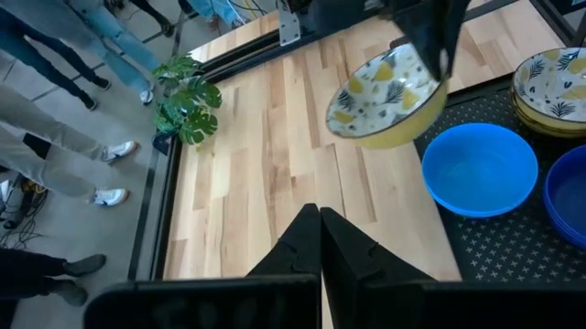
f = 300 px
**Question:** So how far away from us is point (107, 206) in this picture? No need to be exact. Don't use digits.
**Answer:** eighty-two inches

**Question:** Tell me the distance between point (445, 63) and point (294, 123). No need to be exact. Don't use digits.
**Answer:** fourteen inches

**Question:** Based on this photo, what's the distance between point (107, 206) and point (532, 224)? No need to be exact. Don't use digits.
**Answer:** ninety-three inches

